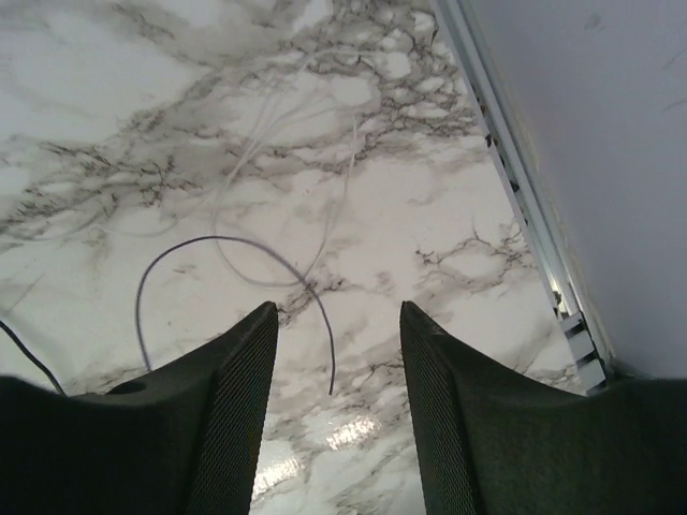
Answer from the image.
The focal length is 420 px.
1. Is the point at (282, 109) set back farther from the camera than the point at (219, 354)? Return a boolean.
True
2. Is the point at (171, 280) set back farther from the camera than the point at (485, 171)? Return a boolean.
False
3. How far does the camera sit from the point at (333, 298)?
~12.0 in.
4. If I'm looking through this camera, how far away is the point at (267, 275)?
~11.5 in.
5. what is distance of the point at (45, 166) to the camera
~10.3 in.
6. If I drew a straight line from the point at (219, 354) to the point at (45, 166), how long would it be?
~9.7 in.
